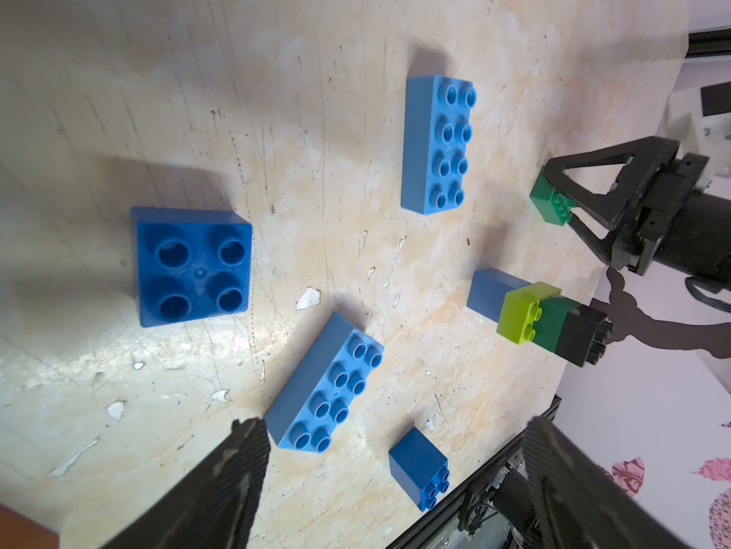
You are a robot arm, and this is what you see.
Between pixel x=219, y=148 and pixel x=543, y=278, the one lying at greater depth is pixel x=543, y=278.
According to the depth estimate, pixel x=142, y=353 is 120 millimetres from the camera.
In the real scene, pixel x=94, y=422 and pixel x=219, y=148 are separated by 101 millimetres, point to point.
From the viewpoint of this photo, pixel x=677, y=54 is 465 millimetres away.
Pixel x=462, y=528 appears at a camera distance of 440 millimetres.
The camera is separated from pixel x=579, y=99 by 280 millimetres.
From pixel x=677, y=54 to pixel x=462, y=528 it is 798 millimetres.
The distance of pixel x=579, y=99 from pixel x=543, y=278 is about 193 millimetres.
